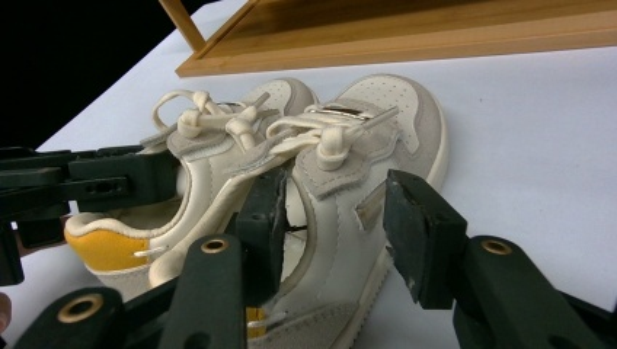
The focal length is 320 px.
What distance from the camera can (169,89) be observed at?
14.26 inches

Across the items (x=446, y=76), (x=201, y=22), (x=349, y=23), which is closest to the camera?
(x=446, y=76)

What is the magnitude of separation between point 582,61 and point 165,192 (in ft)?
0.743

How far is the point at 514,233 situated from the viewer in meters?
0.129

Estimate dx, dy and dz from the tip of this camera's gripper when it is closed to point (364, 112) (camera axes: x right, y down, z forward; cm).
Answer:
(1.3, -3.3, 1.1)

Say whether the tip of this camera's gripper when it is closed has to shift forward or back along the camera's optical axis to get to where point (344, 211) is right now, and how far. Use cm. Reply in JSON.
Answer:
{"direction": "back", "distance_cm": 2.1}

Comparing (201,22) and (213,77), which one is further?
(201,22)

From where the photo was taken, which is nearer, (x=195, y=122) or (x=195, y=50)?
(x=195, y=122)

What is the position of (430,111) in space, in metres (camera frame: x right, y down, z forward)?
(0.059, -0.031, 0.151)

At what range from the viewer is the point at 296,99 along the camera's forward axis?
180 mm

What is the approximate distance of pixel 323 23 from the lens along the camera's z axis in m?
0.313

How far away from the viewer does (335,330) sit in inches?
3.65

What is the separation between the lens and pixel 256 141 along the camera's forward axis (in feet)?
0.384

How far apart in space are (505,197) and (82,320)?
0.506 ft

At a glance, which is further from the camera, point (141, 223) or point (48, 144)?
point (48, 144)

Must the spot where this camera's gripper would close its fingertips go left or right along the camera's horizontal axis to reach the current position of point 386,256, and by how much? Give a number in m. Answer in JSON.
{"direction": "right", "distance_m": 0.019}

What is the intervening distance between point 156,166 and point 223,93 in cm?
19.0

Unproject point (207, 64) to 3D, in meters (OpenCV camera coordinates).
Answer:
(-0.109, -0.122, 0.345)

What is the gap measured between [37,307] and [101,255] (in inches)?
5.81

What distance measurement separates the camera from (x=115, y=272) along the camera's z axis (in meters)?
0.102

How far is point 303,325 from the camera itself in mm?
86

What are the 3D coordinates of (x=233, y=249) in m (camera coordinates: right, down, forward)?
(-0.015, 0.016, 0.066)

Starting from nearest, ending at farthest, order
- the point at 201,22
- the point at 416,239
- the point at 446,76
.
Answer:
1. the point at 416,239
2. the point at 446,76
3. the point at 201,22

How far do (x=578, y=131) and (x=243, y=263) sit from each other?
0.547 ft

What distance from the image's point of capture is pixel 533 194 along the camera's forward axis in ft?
0.447

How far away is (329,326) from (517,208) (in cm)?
9.9

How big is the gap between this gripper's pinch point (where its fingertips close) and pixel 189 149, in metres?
0.057
